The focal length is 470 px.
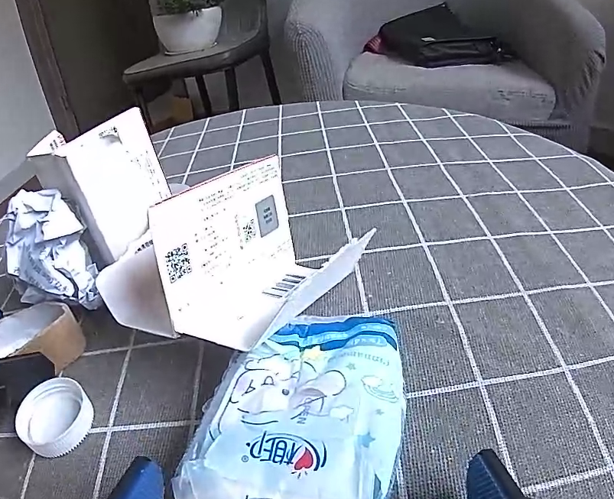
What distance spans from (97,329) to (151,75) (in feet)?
4.363

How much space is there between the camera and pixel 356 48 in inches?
47.40

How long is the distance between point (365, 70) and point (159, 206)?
1.020 meters

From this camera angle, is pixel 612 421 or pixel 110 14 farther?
pixel 110 14

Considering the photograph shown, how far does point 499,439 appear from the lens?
12.3cm

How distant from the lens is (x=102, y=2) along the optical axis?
7.387 ft

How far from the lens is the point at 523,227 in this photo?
0.693 feet

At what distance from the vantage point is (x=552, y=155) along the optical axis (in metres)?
0.273

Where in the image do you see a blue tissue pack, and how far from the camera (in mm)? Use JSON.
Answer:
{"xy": [307, 412], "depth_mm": 120}

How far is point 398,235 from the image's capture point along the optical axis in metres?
0.217

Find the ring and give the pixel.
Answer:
(63, 339)

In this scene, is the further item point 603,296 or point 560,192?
point 560,192

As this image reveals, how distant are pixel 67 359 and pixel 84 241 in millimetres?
51

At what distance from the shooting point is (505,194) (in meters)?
0.238

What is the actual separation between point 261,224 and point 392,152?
15.2 cm

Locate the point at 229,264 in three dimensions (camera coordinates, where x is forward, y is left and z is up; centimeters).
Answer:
(16.3, 2.7, -0.5)

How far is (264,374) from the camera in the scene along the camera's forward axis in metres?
0.135

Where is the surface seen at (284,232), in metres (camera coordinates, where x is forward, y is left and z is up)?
(0.183, 0.009, 0.007)

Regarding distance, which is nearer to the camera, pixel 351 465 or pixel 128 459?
pixel 351 465
